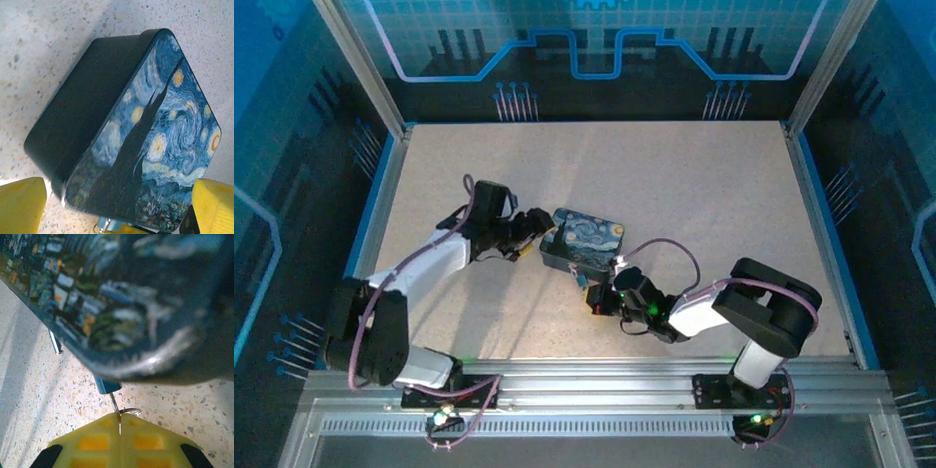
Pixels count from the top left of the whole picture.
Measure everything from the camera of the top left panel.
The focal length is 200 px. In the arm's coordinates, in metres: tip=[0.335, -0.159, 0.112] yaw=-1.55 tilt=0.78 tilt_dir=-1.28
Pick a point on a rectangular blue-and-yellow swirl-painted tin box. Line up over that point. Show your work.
Rectangular blue-and-yellow swirl-painted tin box: at (157, 135)
Spot straight below the gripper: (86, 166)
Error right in the picture ≈ 0.062 m
Error up in the picture ≈ 0.002 m
Picture right, in the arm's axes = (cos(yaw), sin(yaw)) = (cos(-1.55), sin(-1.55)) = (0.021, -1.000)
Picture up, in the arm's axes = (-sin(yaw), cos(yaw)) = (1.000, 0.021)
Move = error right × picture right + error up × picture up = 0.062 × (0.021, -1.000) + 0.002 × (1.000, 0.021) = (0.003, -0.062) m
Goal = tip + move = (0.335, -0.159) + (0.003, -0.062) = (0.338, -0.221) m
Length of the move = √(0.003² + (-0.062)²) = 0.062 m
Lined up before the move (within 0.02 m)? 0.062 ≥ 0.02, so no
